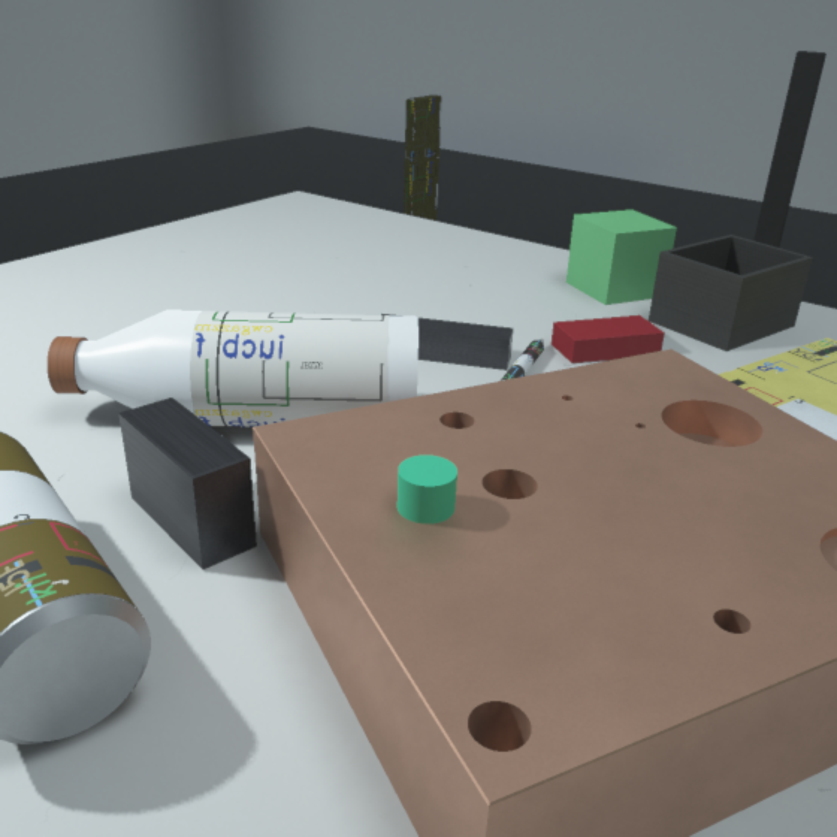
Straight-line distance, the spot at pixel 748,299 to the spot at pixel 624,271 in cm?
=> Approximately 10.3 cm.
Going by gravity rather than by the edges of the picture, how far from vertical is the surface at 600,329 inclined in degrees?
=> Approximately 89°.
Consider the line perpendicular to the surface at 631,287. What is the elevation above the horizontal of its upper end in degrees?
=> Approximately 0°.
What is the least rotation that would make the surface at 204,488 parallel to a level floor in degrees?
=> Approximately 90°.
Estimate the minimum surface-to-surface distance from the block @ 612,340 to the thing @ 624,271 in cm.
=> Approximately 6.2 cm.
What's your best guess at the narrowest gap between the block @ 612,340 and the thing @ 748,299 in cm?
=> Approximately 3.2 cm.
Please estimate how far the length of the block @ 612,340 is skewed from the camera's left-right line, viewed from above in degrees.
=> Approximately 17°.
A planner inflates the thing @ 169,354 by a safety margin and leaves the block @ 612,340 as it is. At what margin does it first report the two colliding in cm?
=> Approximately 11.5 cm.
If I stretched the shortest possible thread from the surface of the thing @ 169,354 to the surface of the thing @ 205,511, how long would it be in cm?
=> Approximately 3.3 cm.
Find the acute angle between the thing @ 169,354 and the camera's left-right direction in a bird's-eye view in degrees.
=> Approximately 1°.
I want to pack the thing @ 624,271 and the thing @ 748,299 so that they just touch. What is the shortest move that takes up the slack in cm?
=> Approximately 2.6 cm.
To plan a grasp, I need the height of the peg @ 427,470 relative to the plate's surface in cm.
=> Approximately 1.5 cm.
